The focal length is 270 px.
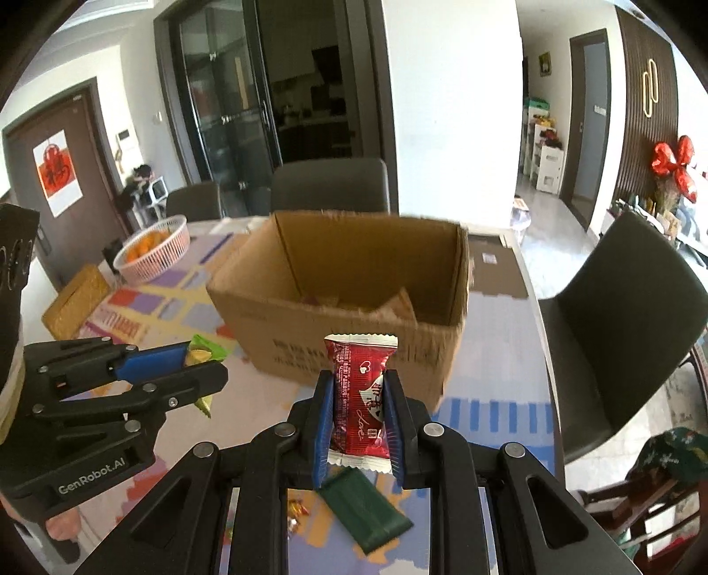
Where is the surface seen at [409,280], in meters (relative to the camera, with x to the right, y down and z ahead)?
(0.064, -0.030, 0.332)

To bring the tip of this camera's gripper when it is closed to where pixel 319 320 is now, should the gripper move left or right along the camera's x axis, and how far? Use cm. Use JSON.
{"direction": "left", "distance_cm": 2.9}

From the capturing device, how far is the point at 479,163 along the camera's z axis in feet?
3.53

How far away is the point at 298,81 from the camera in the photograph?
266.1 centimetres

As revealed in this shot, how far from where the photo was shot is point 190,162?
1.54 m

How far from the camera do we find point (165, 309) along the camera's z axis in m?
0.46

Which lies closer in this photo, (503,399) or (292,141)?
(503,399)

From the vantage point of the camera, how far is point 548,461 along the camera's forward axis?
20.3 cm

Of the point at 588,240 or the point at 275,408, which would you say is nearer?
the point at 275,408

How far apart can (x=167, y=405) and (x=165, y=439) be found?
0.28m

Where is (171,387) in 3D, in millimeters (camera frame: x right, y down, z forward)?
(-83, 37, 97)

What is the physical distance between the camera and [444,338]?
172mm

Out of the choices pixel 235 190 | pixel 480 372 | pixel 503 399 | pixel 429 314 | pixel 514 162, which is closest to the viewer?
pixel 503 399

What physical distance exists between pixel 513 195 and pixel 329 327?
1.34 m

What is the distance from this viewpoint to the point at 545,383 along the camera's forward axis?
27.1 cm

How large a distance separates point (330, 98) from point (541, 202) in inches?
113.32

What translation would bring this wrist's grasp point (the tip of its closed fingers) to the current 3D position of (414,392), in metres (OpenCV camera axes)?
(0.051, 0.044, 0.109)

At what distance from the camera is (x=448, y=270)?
0.30 meters

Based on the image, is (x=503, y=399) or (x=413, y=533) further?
(x=503, y=399)

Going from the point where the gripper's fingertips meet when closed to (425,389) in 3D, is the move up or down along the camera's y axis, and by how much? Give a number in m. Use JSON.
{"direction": "down", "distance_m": 0.038}

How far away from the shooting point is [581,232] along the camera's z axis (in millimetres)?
1902

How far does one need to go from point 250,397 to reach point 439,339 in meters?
0.25

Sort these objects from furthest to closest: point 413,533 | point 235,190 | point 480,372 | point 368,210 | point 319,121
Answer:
point 319,121 > point 235,190 > point 368,210 > point 480,372 > point 413,533

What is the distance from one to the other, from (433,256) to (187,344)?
0.26m

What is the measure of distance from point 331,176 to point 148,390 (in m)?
0.75

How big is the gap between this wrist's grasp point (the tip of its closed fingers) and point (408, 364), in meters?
0.09

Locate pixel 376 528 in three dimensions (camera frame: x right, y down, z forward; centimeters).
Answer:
(1.6, 20.1, 18.4)
